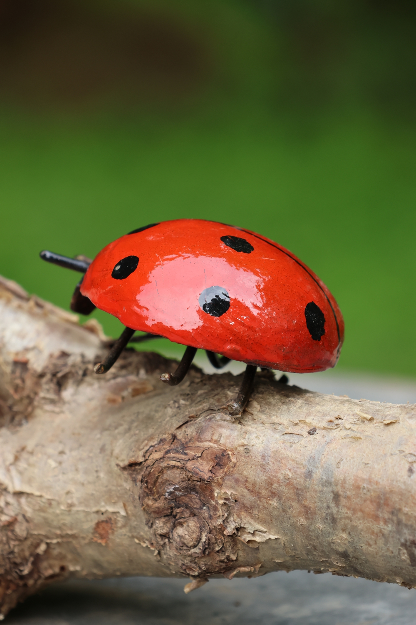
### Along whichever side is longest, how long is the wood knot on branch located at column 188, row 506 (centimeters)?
~3.1 cm

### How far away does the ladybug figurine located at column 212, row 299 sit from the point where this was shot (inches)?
~7.0 in

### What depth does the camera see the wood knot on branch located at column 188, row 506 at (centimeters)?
~18.9 cm

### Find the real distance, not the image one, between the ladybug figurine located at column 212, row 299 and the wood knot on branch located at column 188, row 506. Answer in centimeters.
~4.7 cm

